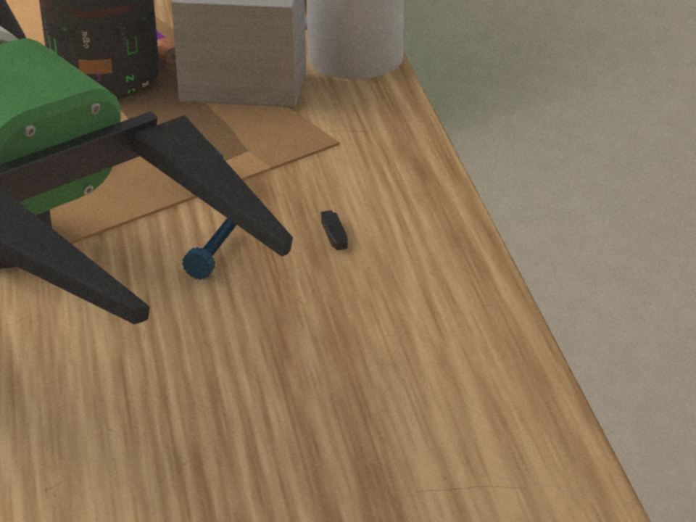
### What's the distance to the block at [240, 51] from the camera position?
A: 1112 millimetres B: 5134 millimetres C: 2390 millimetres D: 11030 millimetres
A

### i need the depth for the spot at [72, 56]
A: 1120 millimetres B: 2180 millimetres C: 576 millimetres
A

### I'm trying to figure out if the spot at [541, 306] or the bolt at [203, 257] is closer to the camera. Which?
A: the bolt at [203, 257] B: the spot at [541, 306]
A

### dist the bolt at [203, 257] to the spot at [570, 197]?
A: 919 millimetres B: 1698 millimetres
B

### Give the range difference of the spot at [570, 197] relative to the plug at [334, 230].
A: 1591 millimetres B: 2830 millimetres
A

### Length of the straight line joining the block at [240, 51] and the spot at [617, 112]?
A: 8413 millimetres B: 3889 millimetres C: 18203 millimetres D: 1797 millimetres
D

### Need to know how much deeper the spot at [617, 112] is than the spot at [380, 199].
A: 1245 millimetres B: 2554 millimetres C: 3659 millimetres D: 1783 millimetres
D

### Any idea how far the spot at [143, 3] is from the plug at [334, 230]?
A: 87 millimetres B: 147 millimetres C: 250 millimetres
C

